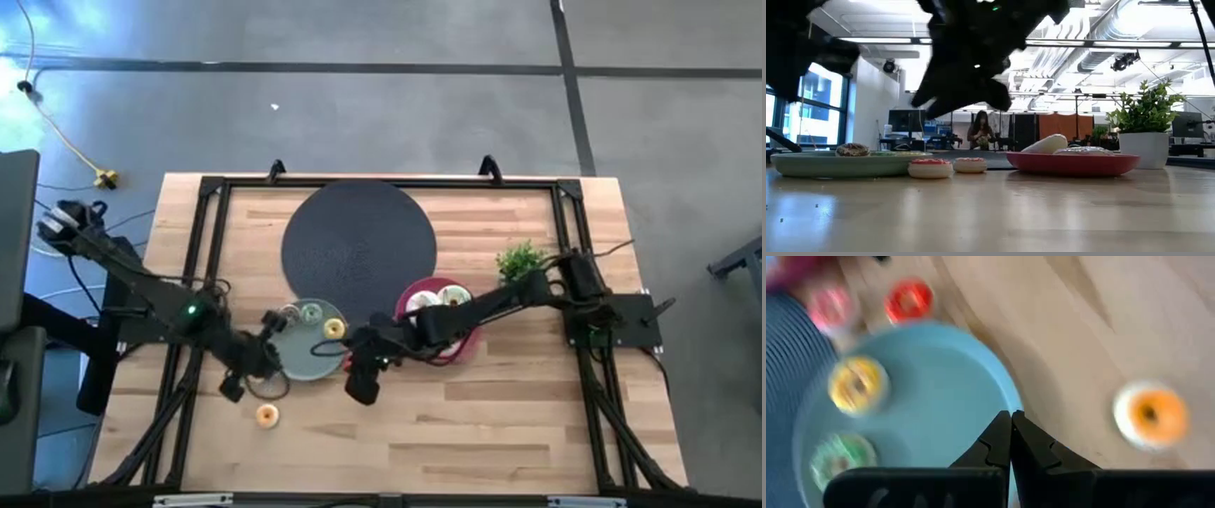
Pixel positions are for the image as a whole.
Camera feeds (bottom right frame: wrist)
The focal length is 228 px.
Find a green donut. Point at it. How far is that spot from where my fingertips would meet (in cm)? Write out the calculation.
Where the fingertips would meet: pixel (1013, 423), depth ≈ 11.0 cm
Green donut: pixel (840, 455), depth ≈ 18.6 cm
Ahead = object depth - fingertip depth = 18.6 - 11.0 = 7.6 cm
Right of the fingertips ≈ -13.6 cm
Down from the fingertips ≈ 4.0 cm
Distance = √(ahead² + right² + down²) = √(7.6² + (-13.6)² + 4.0²) = 16.1 cm
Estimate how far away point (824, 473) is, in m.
0.187
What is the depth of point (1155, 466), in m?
0.168
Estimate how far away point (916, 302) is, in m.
0.206
